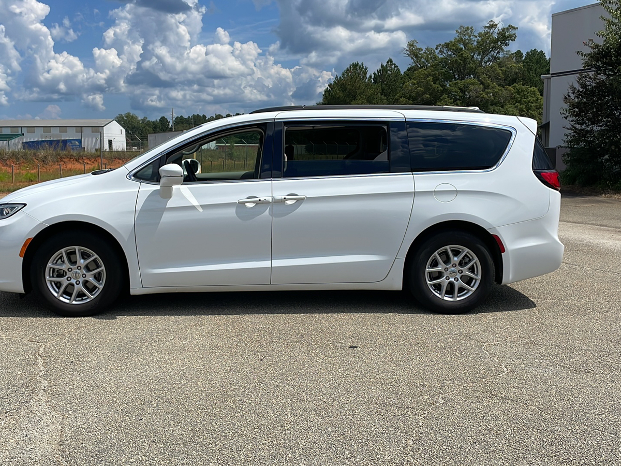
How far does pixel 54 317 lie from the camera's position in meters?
5.54

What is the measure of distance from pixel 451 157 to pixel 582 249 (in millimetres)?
4674

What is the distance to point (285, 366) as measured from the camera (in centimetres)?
438

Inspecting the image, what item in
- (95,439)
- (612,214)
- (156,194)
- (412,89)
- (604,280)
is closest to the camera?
(95,439)

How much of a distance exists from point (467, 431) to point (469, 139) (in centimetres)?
308

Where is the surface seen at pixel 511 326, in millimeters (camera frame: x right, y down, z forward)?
(1667, 777, 5408)

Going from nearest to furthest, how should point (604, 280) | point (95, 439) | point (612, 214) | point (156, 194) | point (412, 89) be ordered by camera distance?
point (95, 439), point (156, 194), point (604, 280), point (612, 214), point (412, 89)

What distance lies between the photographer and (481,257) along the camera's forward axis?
5680 millimetres

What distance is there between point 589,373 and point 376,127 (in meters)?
2.64

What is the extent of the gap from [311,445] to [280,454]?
182mm

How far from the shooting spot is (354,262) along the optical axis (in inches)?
220

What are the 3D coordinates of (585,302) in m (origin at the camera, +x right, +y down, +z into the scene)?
(2.61, 0.66, 6.20)

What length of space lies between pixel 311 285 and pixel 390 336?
0.92 m

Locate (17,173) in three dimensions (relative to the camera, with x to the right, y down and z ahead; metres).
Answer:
(-17.86, -3.61, 38.70)

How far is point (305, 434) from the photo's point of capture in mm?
3344

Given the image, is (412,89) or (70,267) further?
(412,89)

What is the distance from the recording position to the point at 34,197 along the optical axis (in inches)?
214

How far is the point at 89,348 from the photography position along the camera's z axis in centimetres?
471

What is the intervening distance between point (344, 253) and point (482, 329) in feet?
4.25

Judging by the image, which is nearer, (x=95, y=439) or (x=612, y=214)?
(x=95, y=439)

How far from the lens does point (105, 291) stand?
5.45 m

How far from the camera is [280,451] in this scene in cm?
317

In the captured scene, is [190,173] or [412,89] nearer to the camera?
[190,173]
